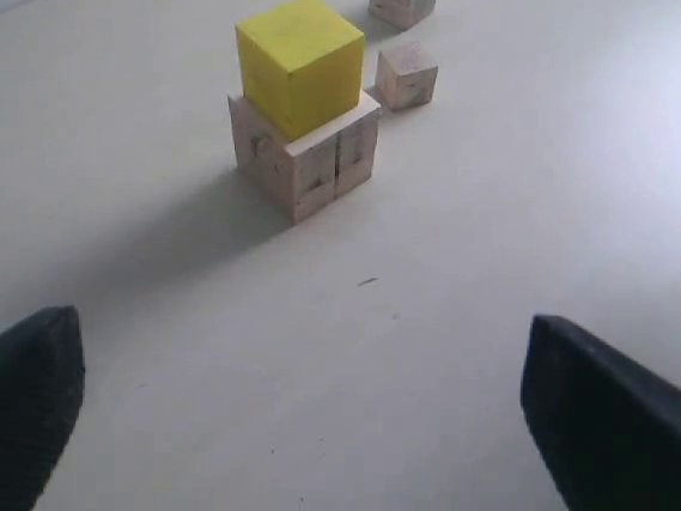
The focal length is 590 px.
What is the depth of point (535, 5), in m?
0.619
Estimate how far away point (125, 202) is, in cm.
46.3
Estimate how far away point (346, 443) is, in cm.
34.9
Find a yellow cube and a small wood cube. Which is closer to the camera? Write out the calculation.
Yellow cube: at (302, 50), depth: about 36.0 cm
Small wood cube: at (406, 73), depth: about 49.7 cm
Comparison: 36.0 < 49.7
Closer: yellow cube
